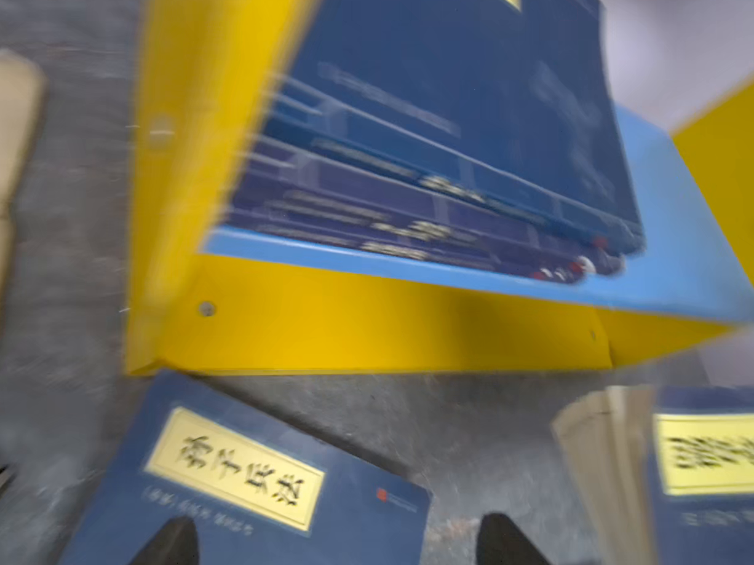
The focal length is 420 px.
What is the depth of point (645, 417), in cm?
17.5
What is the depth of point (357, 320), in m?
0.309
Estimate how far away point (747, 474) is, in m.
0.176
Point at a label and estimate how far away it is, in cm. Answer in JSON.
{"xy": [205, 458], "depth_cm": 21.8}
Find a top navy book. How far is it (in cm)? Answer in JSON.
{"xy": [443, 82], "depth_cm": 13.6}
